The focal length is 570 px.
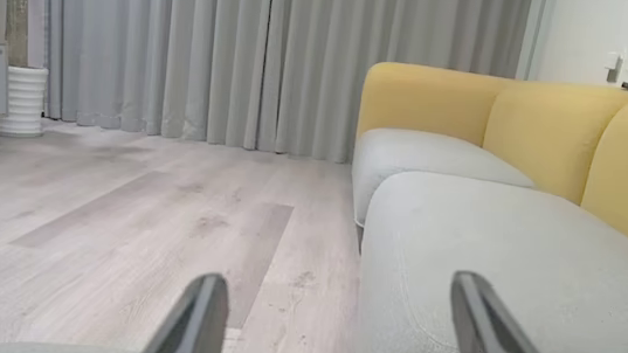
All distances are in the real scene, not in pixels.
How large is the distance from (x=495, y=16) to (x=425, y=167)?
86.92 inches

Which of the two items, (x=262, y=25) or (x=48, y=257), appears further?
(x=262, y=25)

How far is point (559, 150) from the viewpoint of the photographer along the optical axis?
1.828m

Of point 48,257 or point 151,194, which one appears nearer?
point 48,257

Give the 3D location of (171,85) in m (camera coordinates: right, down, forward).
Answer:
(-0.904, -0.569, 3.768)

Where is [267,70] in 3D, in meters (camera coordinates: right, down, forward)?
(-0.291, -0.660, 3.731)

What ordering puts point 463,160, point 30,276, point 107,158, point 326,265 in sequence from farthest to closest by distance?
point 107,158, point 463,160, point 326,265, point 30,276

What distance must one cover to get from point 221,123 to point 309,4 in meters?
0.922

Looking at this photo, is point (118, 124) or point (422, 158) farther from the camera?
point (118, 124)

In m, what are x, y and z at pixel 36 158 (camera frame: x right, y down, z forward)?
(-1.267, -0.079, 2.678)

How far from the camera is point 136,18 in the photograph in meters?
3.716

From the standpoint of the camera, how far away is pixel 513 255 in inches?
34.29

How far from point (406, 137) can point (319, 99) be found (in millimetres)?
1399

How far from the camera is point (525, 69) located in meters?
3.502

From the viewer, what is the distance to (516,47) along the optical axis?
3.652 meters

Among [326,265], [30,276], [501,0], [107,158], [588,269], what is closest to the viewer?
[588,269]

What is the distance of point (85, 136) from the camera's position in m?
3.394

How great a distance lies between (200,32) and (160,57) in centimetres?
30.2

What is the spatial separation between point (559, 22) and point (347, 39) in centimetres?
125.2

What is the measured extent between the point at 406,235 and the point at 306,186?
190.8 cm

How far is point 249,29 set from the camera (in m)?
3.694

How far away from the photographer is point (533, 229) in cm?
104.9

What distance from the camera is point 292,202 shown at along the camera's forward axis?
8.226 feet
